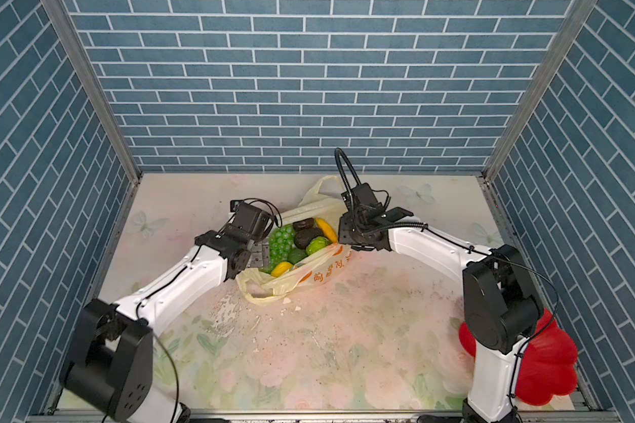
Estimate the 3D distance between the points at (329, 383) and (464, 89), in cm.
84.3
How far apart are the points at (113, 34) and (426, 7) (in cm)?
75.2
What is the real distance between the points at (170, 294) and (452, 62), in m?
0.891
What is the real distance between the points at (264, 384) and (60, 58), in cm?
89.9
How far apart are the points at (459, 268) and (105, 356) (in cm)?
49.6
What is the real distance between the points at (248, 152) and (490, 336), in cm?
87.7
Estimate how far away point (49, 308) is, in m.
0.845
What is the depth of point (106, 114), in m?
1.067
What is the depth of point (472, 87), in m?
1.032
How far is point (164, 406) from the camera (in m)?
0.603
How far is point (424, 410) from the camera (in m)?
0.798
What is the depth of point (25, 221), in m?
0.764
